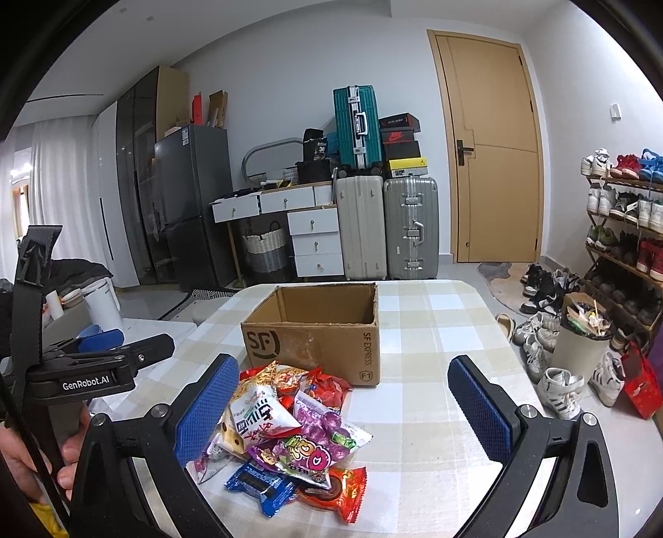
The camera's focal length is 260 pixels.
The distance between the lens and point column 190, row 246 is 181 centimetres.
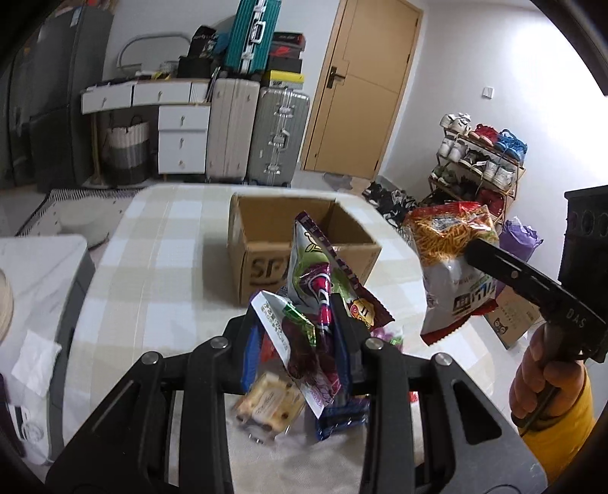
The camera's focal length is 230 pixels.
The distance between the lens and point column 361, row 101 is 192 centimetres.
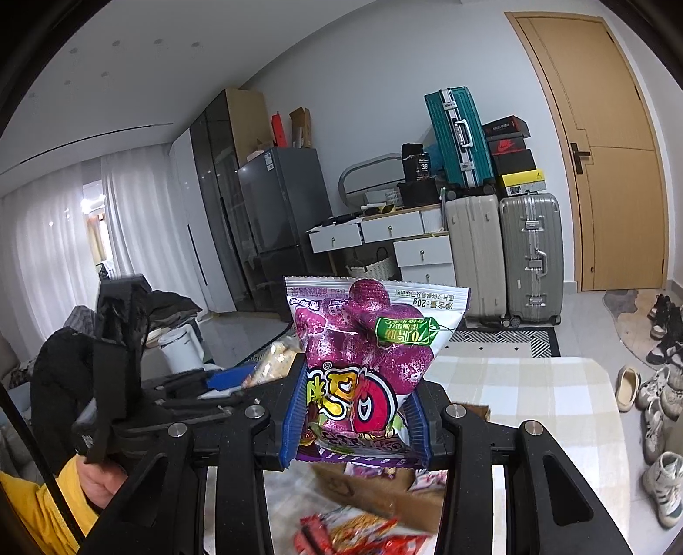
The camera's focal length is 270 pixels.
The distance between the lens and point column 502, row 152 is 120 centimetres.
